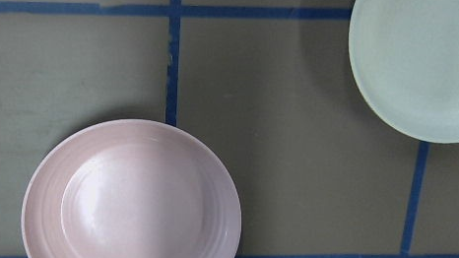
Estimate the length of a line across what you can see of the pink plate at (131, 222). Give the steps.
Actual size ~ 20.5 cm
Edge pixels: (22, 220), (240, 220)
Apparent size = 240 - 22 = 218 px
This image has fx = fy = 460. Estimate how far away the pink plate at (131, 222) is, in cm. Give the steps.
Depth = focal length * actual size / apparent size = 460 * 20.5 / 218 = 43.3 cm
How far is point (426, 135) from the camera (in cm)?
40.9
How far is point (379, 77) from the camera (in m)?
0.400
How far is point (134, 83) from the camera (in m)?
0.408
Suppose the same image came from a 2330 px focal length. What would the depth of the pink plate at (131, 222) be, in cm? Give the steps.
Depth = focal length * actual size / apparent size = 2330 * 20.5 / 218 = 219.1 cm
